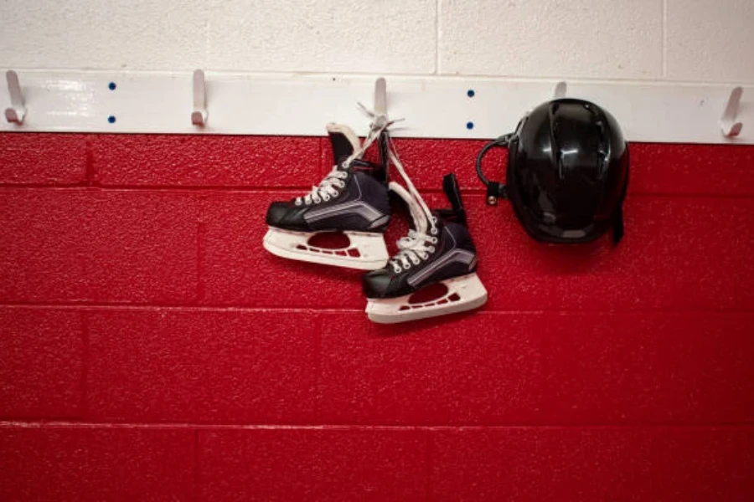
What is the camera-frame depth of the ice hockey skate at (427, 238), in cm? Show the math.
Edge pixels: (390, 152), (390, 323)
Physical size across the line of sight ≈ 38.7 cm
Apparent size = 323 - 152 = 171 px
Focal length ≈ 520 px
Distance = focal length × physical size / apparent size = 520 × 38.7 / 171 = 117.7 cm
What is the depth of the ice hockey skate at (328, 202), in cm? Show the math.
Edge pixels: (331, 123), (331, 266)
Physical size across the line of sight ≈ 31.9 cm
Apparent size = 266 - 123 = 143 px
Distance = focal length × physical size / apparent size = 520 × 31.9 / 143 = 116.0 cm
